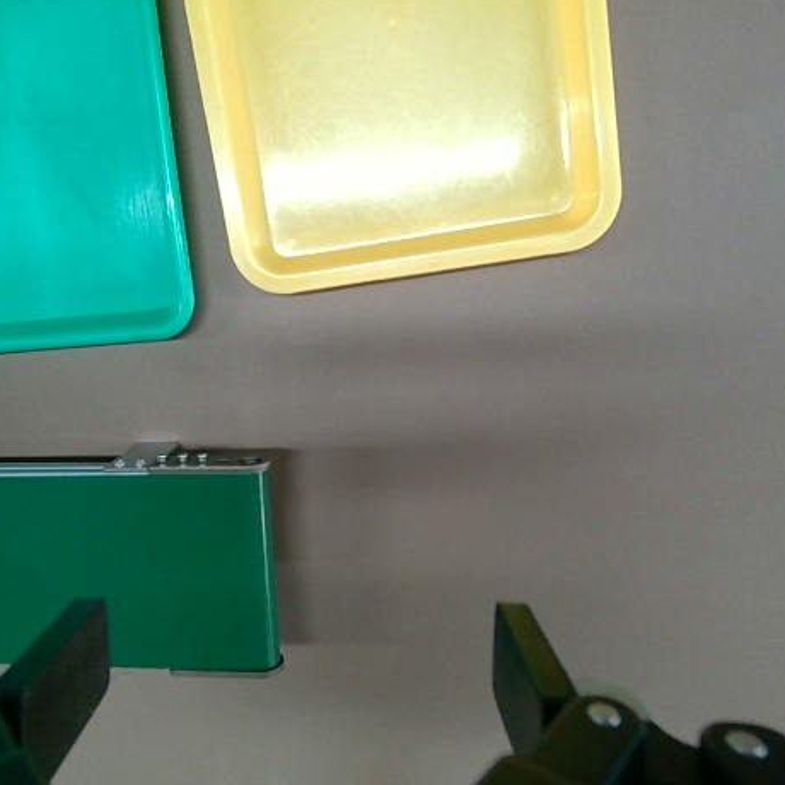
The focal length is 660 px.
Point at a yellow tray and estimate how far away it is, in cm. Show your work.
Pixel: (412, 118)
Edge pixels: (210, 131), (613, 99)
Apparent size = √((613 - 210)² + (131 - 99)²) = 404 px
True size ≈ 26.7 cm
Distance = focal length × true size / apparent size = 660 × 26.7 / 404 = 43.6 cm
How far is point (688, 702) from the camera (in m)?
0.521
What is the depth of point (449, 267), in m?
0.454
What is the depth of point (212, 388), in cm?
50.7
